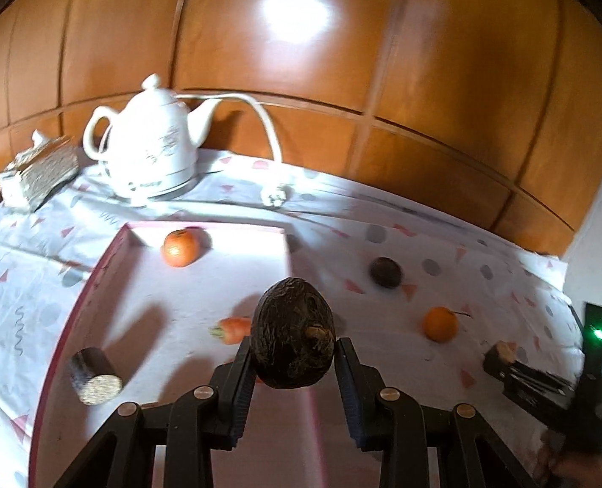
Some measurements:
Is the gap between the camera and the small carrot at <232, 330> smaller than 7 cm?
nope
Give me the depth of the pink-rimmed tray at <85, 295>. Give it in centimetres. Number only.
16.4
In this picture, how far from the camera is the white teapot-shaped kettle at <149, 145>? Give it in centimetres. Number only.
30.2
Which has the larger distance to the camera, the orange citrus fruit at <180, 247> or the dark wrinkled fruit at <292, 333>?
orange citrus fruit
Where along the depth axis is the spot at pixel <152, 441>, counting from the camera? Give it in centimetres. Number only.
5.5
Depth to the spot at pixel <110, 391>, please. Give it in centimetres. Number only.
12.1
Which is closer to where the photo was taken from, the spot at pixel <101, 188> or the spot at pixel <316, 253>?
spot at pixel <316, 253>
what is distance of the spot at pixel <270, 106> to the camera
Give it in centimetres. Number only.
42.8
